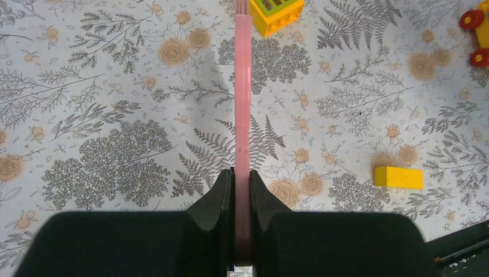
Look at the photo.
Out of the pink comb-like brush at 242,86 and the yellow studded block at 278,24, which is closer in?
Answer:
the pink comb-like brush
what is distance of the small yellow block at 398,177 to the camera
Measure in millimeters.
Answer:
about 311 mm
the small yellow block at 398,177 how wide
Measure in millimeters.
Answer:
about 25 mm
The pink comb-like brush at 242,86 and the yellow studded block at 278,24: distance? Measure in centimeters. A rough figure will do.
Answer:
about 25 cm
